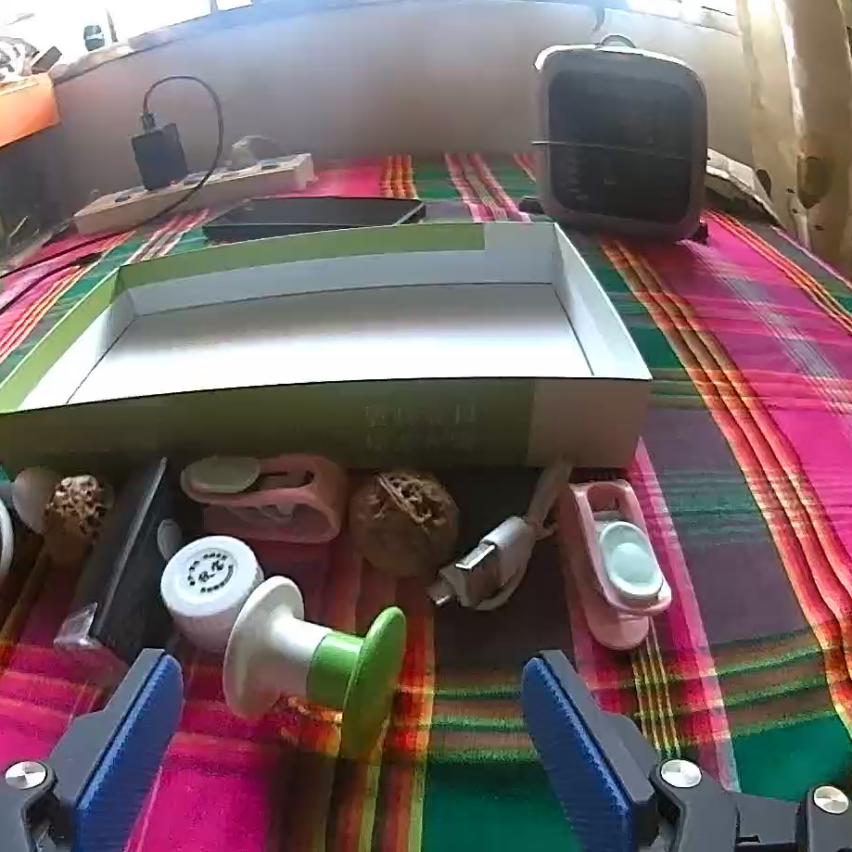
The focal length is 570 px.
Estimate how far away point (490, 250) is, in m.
0.26
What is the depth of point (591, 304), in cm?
20.3
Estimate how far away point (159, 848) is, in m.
0.11
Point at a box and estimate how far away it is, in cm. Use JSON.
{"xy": [404, 343], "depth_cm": 24.1}
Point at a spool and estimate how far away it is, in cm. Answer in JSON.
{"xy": [281, 653], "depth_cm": 11.7}
